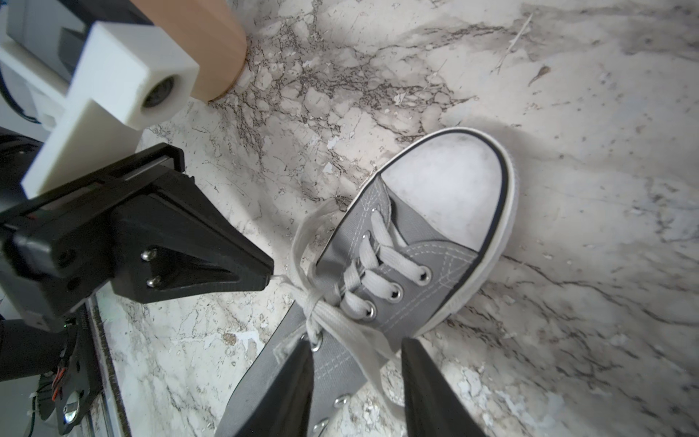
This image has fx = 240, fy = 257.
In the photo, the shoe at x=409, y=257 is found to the right of the gripper.
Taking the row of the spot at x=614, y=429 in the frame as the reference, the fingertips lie above it.
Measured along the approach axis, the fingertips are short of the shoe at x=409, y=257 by 0.041 m.
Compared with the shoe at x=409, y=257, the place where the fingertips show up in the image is lower.
